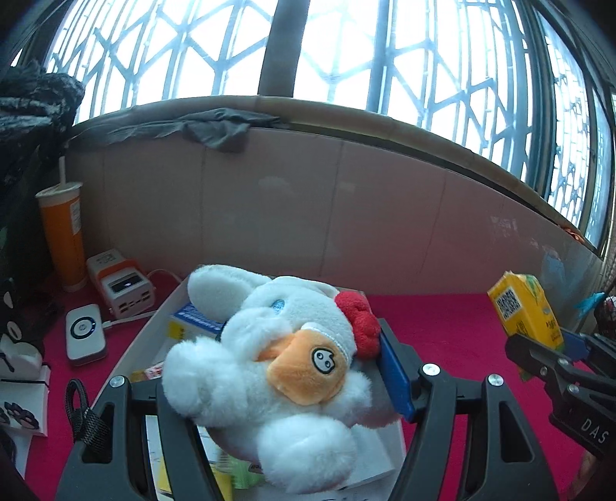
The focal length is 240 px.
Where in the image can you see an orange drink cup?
(64,235)

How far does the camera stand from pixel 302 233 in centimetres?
35.8

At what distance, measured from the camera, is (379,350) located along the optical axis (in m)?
0.095

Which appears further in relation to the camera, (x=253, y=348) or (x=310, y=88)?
(x=310, y=88)

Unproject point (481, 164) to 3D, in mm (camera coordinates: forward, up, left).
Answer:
(375, 206, -375)

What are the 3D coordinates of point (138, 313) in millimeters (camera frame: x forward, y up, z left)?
(259, -73, 229)

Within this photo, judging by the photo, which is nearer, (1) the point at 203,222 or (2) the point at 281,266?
(1) the point at 203,222

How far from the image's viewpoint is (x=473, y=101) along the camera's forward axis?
0.472 metres

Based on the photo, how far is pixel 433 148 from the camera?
0.355 meters

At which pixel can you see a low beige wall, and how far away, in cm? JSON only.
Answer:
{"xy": [347, 216], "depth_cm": 35.4}

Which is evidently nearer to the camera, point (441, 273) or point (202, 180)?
point (202, 180)

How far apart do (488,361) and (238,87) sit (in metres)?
0.721

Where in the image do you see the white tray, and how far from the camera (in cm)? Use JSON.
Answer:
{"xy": [139, 347], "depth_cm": 18.2}

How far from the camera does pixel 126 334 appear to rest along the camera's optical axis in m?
0.222

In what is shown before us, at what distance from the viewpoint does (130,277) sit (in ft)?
0.862

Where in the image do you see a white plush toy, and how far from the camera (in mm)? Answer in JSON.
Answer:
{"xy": [270, 370], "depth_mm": 64}

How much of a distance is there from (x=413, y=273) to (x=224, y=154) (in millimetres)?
377

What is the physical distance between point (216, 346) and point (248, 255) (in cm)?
30.2

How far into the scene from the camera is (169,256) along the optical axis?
13.64 inches

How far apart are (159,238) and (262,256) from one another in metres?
0.175

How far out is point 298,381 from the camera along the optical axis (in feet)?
0.202
